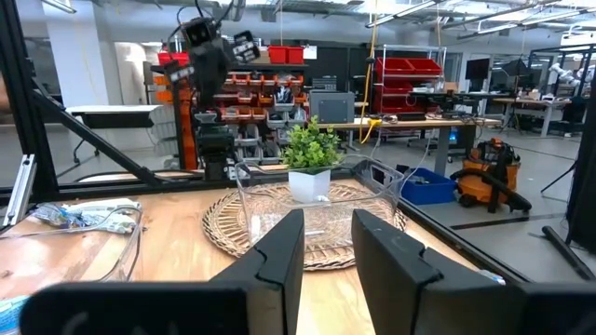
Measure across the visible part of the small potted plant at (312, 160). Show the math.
True size ~ 10.6 cm
Opposite edges: (283, 151), (331, 167)
Size in the image = sqrt((331 - 283)**2 + (167 - 151)**2) = 51 px
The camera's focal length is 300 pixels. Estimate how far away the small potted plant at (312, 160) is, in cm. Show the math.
Depth = focal length * true size / size in the image = 300 * 10.6 / 51 = 62.4 cm
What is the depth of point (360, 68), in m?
4.865
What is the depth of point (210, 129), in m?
0.722
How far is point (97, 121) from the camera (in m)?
3.392
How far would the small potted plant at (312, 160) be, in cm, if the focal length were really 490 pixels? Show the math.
Depth = focal length * true size / size in the image = 490 * 10.6 / 51 = 101.8 cm
